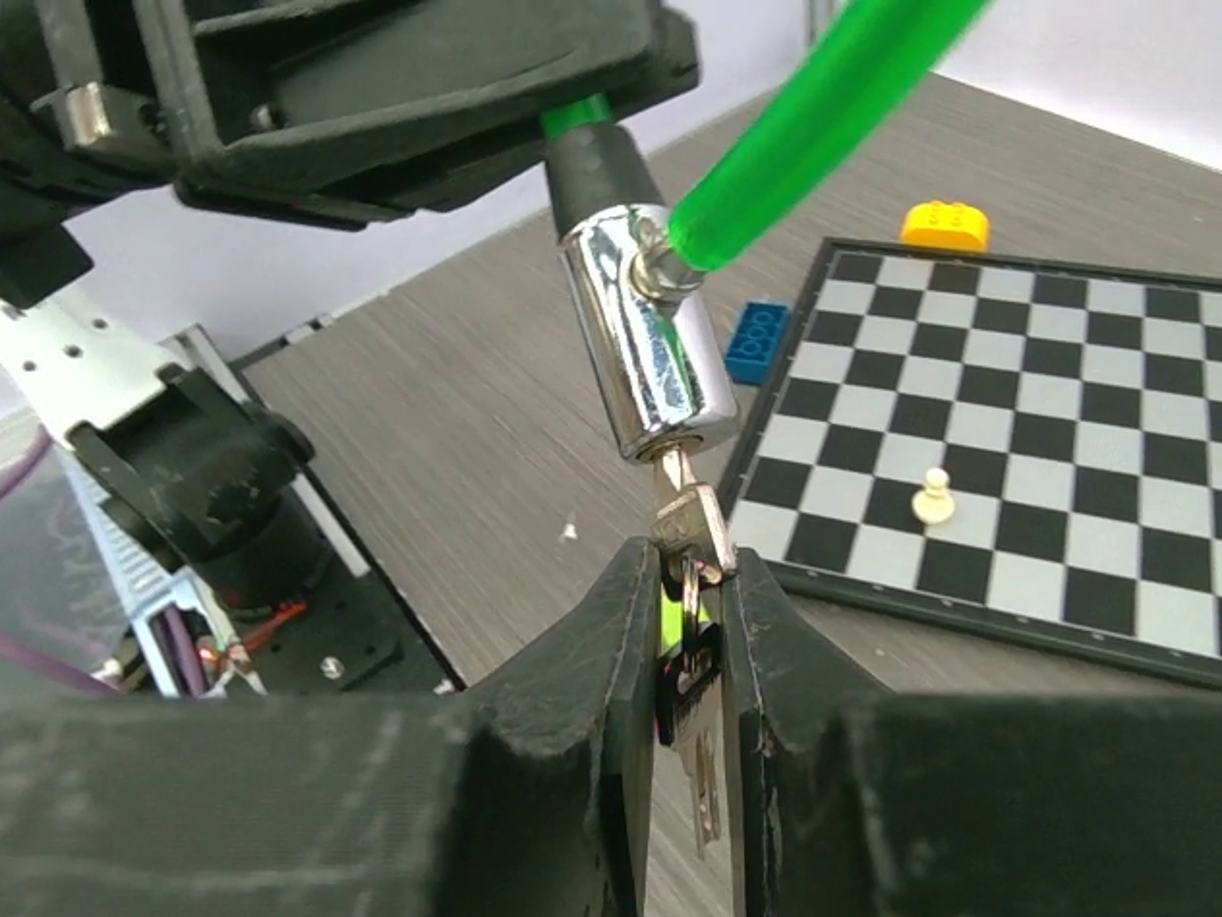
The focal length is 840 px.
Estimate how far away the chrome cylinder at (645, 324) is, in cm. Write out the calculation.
Physical span ≈ 4.1 cm
Opposite edges: (611, 210), (682, 445)
Apparent span = √((682 - 611)² + (445 - 210)²) = 245 px
Depth = focal length × physical span / apparent span = 840 × 4.1 / 245 = 14.1 cm
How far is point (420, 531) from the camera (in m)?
0.524
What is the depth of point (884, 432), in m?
0.506
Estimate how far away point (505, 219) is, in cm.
79.1
